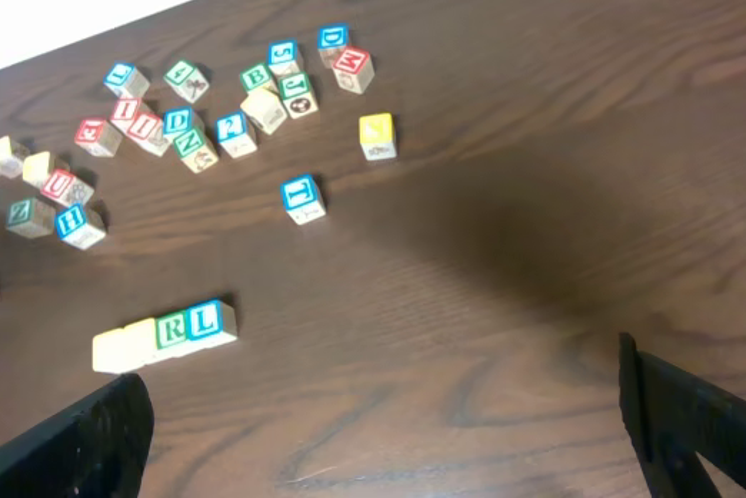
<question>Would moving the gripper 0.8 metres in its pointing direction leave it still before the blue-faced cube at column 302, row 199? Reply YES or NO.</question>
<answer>NO</answer>
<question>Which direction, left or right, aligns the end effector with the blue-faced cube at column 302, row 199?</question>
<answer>left</answer>
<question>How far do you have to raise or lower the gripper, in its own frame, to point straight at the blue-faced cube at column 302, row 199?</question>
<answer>down 0.070 metres</answer>
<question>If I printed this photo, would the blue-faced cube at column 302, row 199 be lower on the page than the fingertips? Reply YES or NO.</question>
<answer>NO</answer>
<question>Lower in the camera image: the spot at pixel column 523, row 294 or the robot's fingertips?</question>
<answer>the robot's fingertips</answer>
